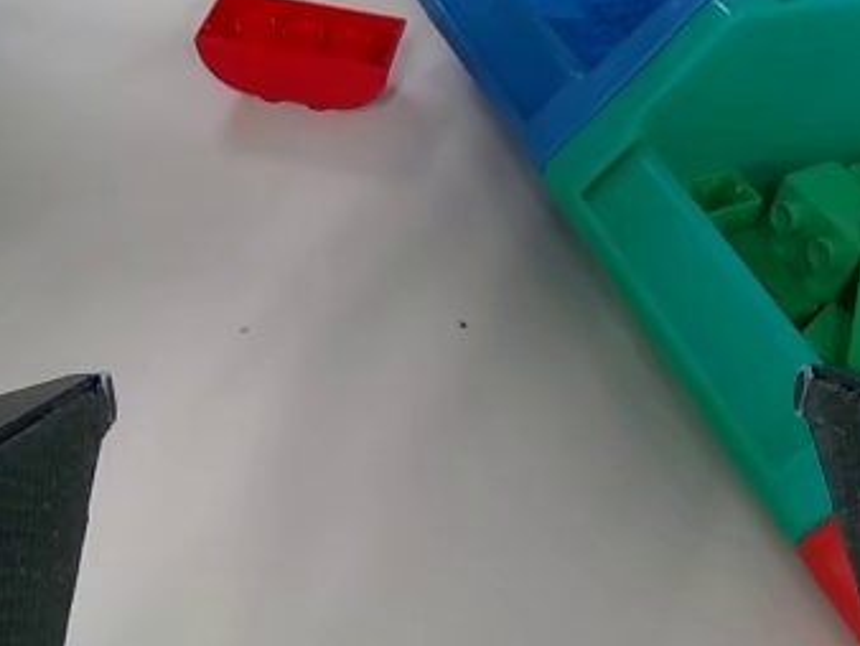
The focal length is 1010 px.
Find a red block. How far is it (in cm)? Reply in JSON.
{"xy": [321, 57], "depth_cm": 31.6}
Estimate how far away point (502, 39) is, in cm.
30.3
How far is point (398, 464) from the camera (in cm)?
24.9
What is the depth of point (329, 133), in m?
0.332
